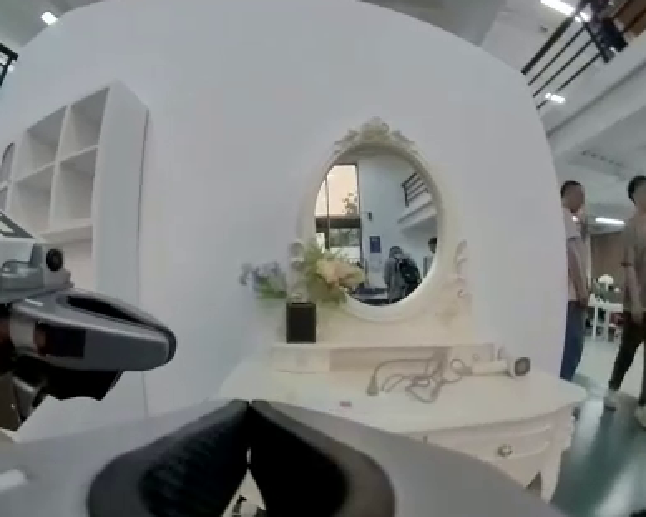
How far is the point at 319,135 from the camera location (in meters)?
0.94

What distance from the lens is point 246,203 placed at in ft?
3.03

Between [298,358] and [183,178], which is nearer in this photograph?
[298,358]

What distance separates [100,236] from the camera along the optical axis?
2.237 ft

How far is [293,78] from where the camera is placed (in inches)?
38.02

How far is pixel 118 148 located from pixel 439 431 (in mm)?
1393

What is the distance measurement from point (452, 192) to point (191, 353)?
3.902 feet

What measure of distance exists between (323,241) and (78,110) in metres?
1.31

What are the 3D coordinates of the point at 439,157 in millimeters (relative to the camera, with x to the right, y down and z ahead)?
(453, -381, 943)

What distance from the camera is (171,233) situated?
3.001ft

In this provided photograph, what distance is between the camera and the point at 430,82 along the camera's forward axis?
97.9 cm

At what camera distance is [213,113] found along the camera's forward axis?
0.95 metres

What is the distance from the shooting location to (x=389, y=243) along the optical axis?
3.207 feet

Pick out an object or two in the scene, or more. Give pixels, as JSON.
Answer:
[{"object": "white worktop", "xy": [482, 399]}, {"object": "hair dryer", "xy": [513, 369]}]

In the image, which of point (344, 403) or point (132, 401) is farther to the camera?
point (132, 401)

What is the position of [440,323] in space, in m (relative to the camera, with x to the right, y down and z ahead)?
(0.433, 0.225, 0.901)

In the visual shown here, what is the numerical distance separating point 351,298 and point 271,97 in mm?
871

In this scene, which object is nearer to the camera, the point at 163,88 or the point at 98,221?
the point at 98,221
